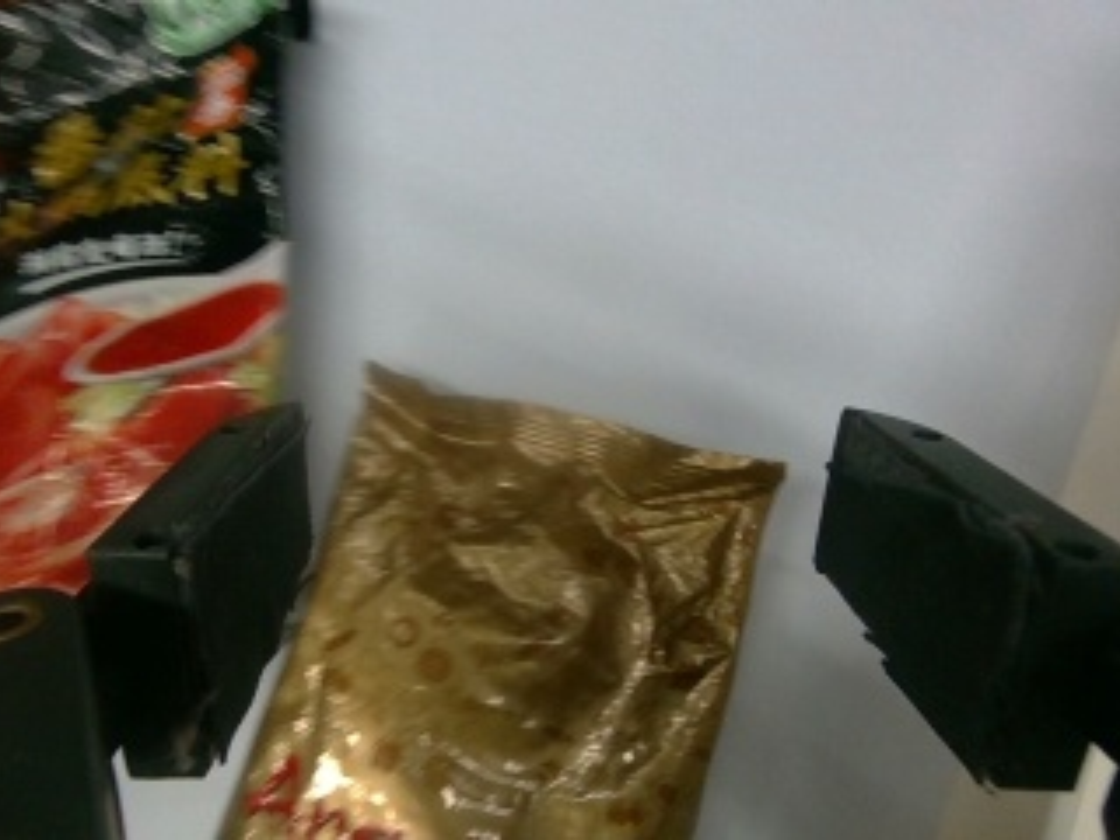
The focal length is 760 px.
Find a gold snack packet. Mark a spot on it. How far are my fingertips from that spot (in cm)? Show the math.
Where the fingertips would meet: pixel (548, 463), depth ≈ 11.2 cm
Gold snack packet: pixel (519, 645), depth ≈ 14.3 cm
Forward = object depth - fingertip depth = 14.3 - 11.2 = 3.1 cm
Right of the fingertips ≈ -0.3 cm
Down from the fingertips ≈ 3.6 cm
Straight-line distance = sqrt(forward^2 + right^2 + down^2) = sqrt(3.1^2 + (-0.3)^2 + 3.6^2) = 4.8 cm
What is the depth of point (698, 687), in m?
0.138
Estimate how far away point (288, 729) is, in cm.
14.2
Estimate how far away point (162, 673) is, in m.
0.070
